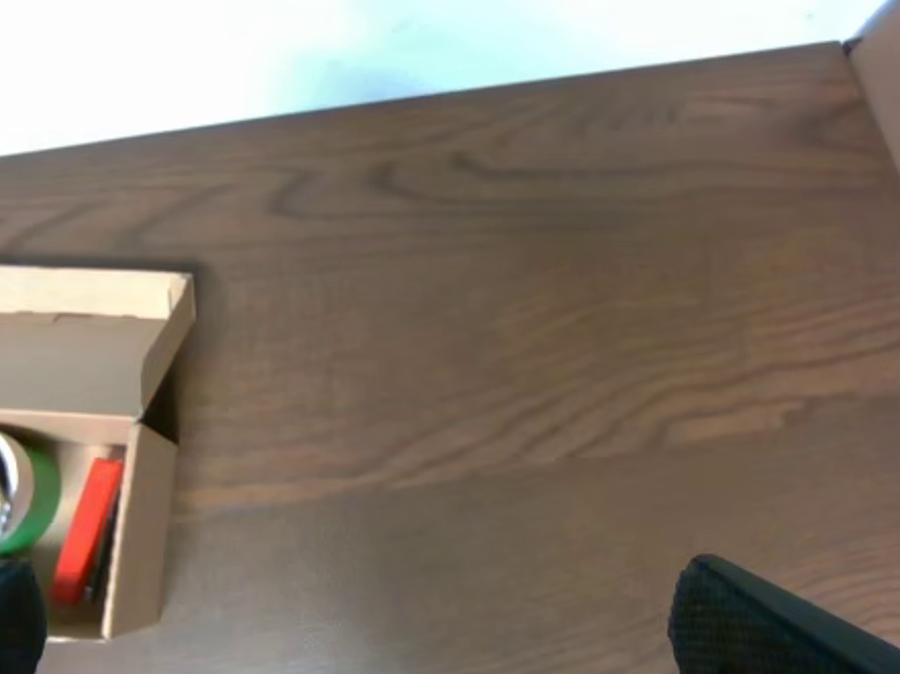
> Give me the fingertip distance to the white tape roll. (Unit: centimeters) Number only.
42.2
